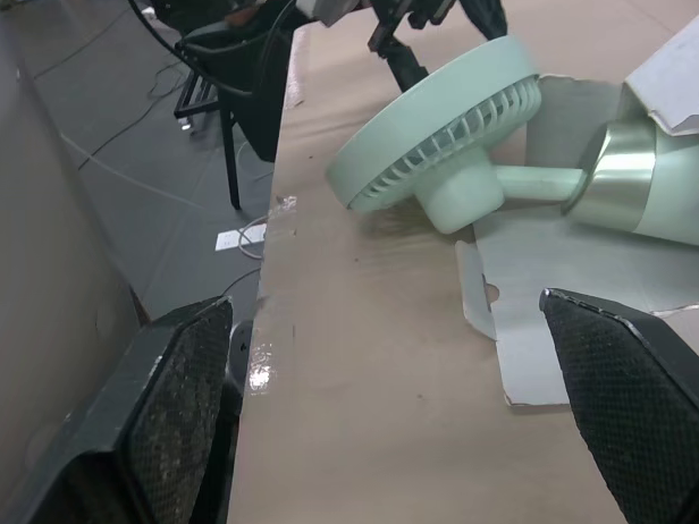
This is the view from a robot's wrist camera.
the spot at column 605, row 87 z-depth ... 10 inches
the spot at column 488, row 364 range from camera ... 9 inches
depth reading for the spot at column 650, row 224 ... 9 inches
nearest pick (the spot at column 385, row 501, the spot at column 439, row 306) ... the spot at column 385, row 501
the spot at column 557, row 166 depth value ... 11 inches
